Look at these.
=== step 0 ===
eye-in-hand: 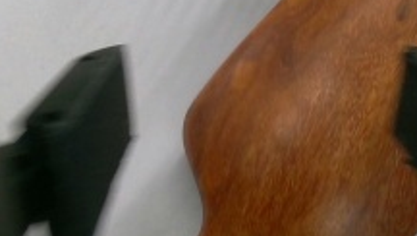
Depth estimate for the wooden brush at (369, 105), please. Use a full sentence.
The wooden brush at (369, 105) lies at roughly 12.3 cm from the camera.

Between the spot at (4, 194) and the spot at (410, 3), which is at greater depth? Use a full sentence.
Looking at the spot at (4, 194) and the spot at (410, 3), the one further back is the spot at (410, 3).

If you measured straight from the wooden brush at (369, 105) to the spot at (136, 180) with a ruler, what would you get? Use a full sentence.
The Euclidean distance from the wooden brush at (369, 105) to the spot at (136, 180) measures 9.0 cm.

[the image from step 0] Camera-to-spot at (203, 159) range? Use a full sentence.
The spot at (203, 159) is at a depth of 13.2 cm.

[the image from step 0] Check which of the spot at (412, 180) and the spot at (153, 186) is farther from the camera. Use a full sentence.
Between the spot at (412, 180) and the spot at (153, 186), the greater distance from the camera belongs to the spot at (153, 186).

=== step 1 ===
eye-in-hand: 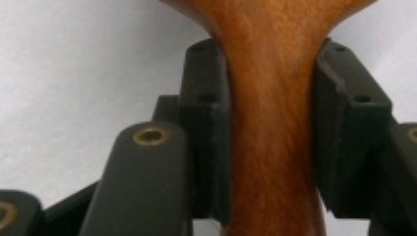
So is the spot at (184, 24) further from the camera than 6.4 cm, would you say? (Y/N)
Y

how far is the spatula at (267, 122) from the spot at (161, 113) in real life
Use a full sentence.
Measured in 3D, the distance from the spot at (161, 113) to the spatula at (267, 122) is 2.5 cm.

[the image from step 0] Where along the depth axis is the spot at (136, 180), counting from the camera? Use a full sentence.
The distance between the camera and the spot at (136, 180) comes out to 16.2 cm.

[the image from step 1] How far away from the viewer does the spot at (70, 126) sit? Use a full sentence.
The depth of the spot at (70, 126) is 13.4 cm.

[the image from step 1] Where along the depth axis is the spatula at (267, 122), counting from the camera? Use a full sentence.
The z-distance from the camera to the spatula at (267, 122) is 9.6 cm.

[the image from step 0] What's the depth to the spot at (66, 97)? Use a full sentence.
The distance between the lens and the spot at (66, 97) is 8.3 cm.

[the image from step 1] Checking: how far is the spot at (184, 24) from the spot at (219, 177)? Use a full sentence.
The direct distance between the spot at (184, 24) and the spot at (219, 177) works out to 7.3 cm.

